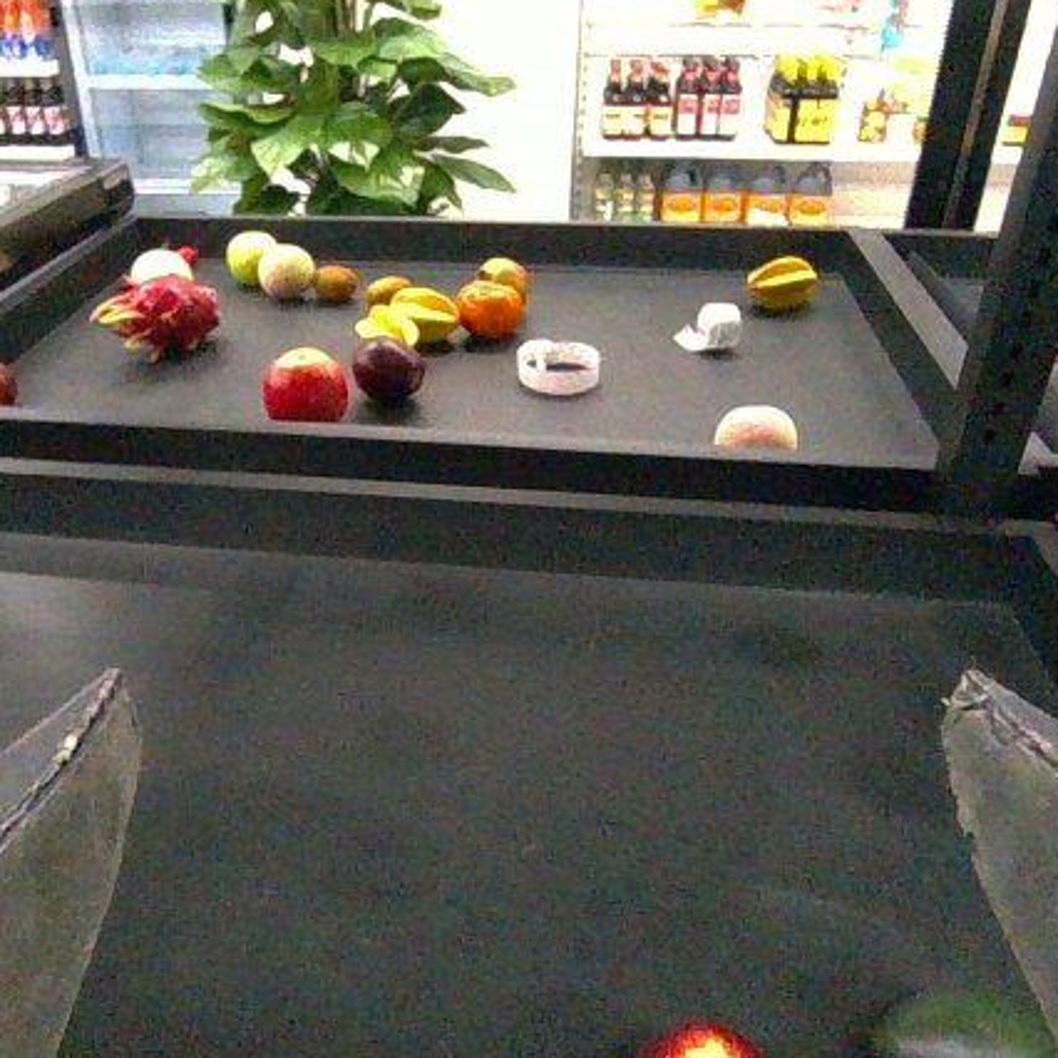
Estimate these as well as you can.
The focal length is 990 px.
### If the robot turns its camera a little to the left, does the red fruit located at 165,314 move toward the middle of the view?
yes

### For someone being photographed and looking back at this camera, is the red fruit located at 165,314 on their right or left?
right

